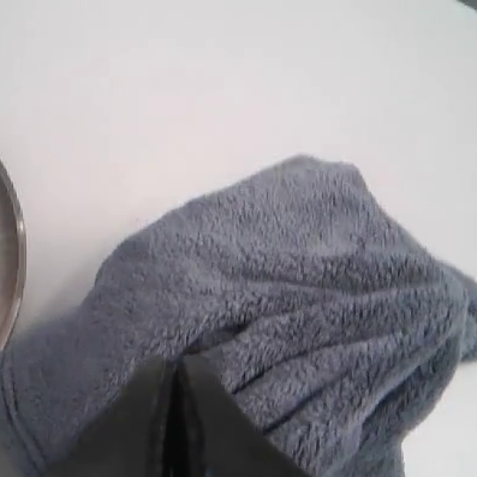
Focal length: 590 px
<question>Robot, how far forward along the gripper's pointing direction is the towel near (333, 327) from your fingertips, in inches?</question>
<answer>3.2 inches</answer>
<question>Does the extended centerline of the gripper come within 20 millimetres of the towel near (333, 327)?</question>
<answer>no</answer>
